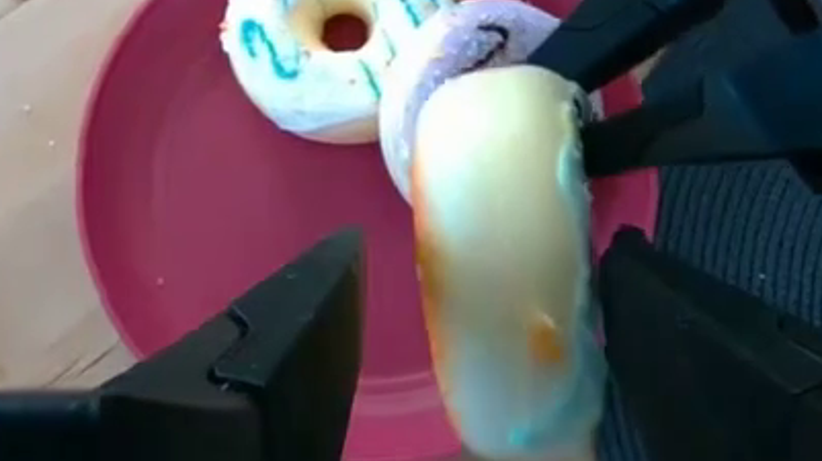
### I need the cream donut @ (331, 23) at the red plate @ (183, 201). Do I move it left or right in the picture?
left

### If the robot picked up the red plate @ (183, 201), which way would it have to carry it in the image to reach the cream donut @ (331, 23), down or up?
up

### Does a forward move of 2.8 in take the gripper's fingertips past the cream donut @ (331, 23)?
no

